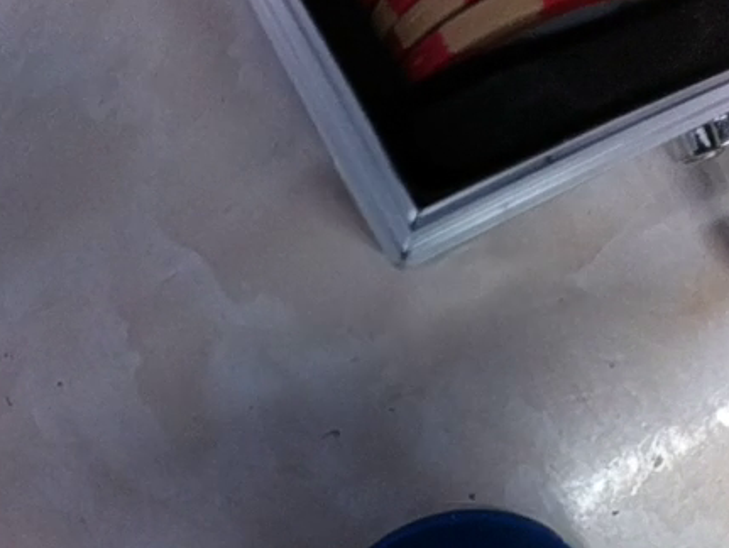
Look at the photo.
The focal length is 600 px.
Input: Work out how far the spot at pixel x=271, y=61 is from the camera's viewpoint. Use a full sentence.
Output: From the viewpoint of this photo, the spot at pixel x=271, y=61 is 91 millimeters away.
Input: what depth is the spot at pixel x=570, y=279 at
Use a full sentence.
Output: The spot at pixel x=570, y=279 appears at a camera distance of 91 millimeters.
Input: What distance is the spot at pixel x=723, y=487 from the camera at? Use a full sentence.
Output: The camera is separated from the spot at pixel x=723, y=487 by 91 millimeters.
Input: Tell me how far into the scene the spot at pixel x=452, y=459 sits, measured from the camera. Use a full sentence.
Output: The z-distance from the camera to the spot at pixel x=452, y=459 is 92 millimeters.
Input: What depth would a depth sensor at the camera report for the spot at pixel x=579, y=428? Use a full sentence.
Output: The distance from the camera to the spot at pixel x=579, y=428 is 92 millimeters.
Input: What's the spatial distance between the spot at pixel x=570, y=279 and the spot at pixel x=452, y=459? Use a full sentence.
Output: The direct distance between the spot at pixel x=570, y=279 and the spot at pixel x=452, y=459 works out to 34 millimeters.
